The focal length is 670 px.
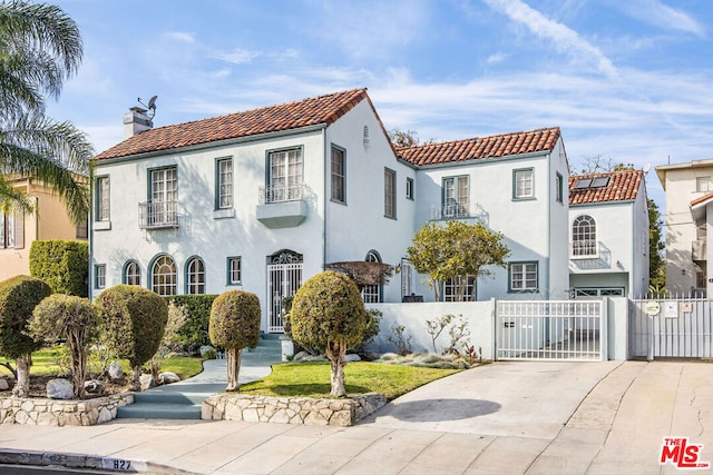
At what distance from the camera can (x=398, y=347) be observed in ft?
55.8

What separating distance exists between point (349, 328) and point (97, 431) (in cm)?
435

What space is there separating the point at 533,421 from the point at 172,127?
17761 millimetres

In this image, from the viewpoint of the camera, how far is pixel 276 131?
19.0 meters

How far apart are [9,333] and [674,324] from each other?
44.5 feet

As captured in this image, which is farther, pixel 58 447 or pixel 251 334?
pixel 251 334

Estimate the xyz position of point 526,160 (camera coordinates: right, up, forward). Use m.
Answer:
(5.51, 2.49, 21.70)

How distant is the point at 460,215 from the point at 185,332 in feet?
32.6

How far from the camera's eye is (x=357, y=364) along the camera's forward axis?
15.0 metres

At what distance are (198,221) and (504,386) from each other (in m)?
11.7

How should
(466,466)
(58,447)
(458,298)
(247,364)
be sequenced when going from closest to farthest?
(466,466), (58,447), (247,364), (458,298)

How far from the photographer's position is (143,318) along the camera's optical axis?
1248 cm

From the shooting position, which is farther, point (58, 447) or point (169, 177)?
point (169, 177)

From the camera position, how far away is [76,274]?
2452cm

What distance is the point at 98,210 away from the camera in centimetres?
2311

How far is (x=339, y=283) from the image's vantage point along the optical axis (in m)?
10.9

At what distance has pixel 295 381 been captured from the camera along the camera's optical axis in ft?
41.5

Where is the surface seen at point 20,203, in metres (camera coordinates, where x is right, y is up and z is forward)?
(-9.26, 0.95, 18.45)

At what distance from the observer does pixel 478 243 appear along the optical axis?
1884cm

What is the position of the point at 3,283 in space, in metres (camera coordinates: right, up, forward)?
(-6.63, -0.86, 12.59)

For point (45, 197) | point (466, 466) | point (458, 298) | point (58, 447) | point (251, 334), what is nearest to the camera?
point (466, 466)

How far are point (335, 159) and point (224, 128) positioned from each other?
439cm

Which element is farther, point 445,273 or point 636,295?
point 636,295
